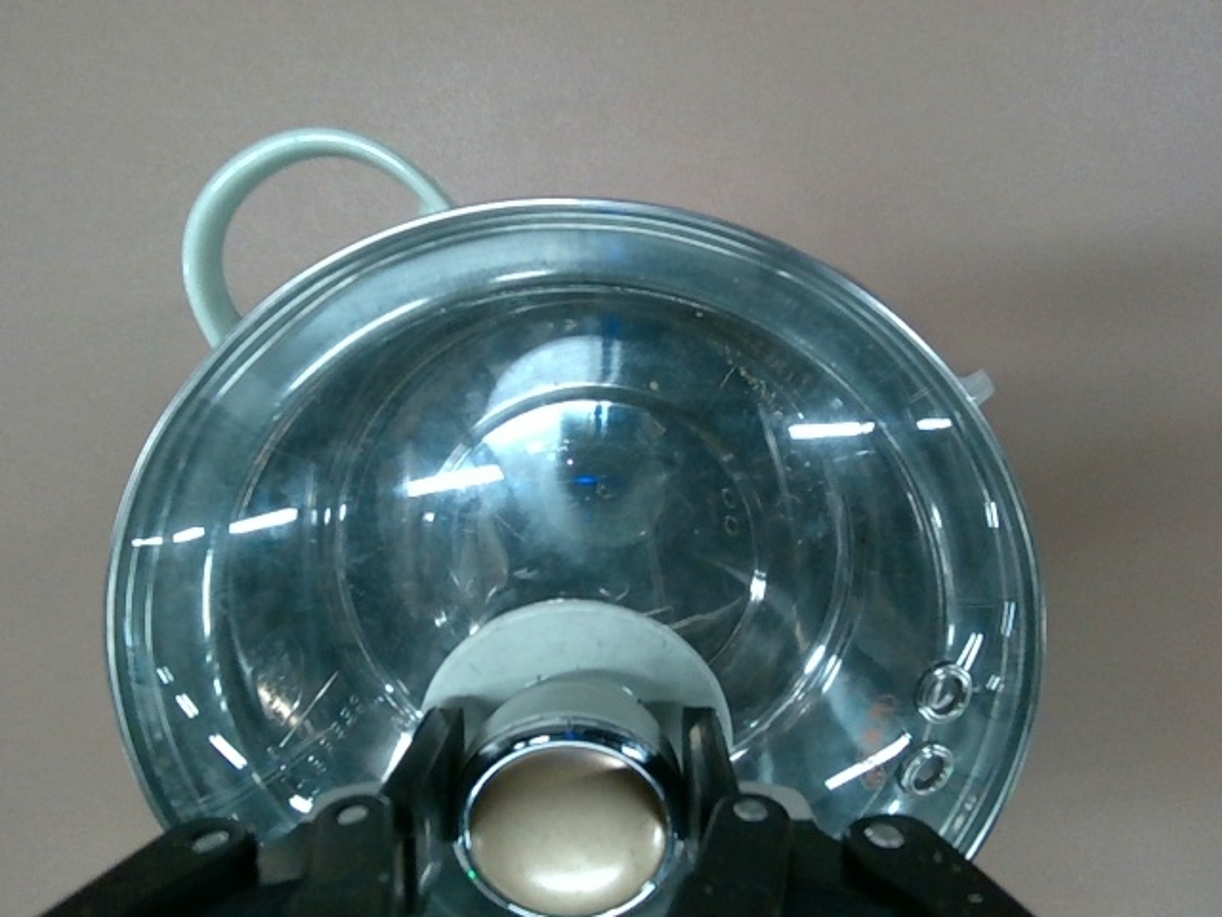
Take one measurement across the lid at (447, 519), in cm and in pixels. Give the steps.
Real size ≈ 22.7 cm
Edge pixels: (120, 513), (1025, 531)
Size in the image = √((1025 - 120)² + (531 - 513)²) = 905 px
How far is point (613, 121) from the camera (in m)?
0.291
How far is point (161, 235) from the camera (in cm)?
30.0
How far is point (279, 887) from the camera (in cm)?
10.5
